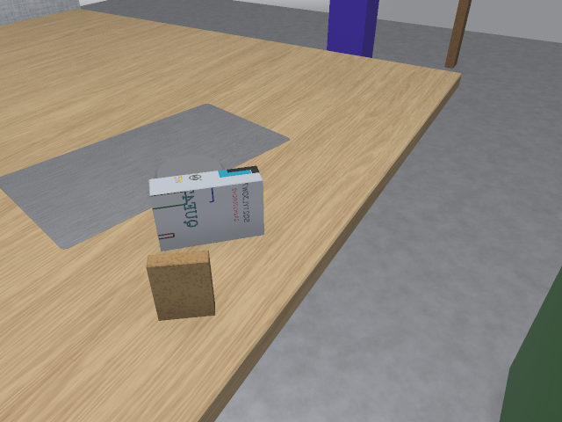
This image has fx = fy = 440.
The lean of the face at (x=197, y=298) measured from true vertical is 0°.
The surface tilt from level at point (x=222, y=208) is 90°.
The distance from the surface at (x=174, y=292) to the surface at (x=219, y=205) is 11.1 cm.
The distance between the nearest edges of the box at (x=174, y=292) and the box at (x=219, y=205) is 8.0 cm.
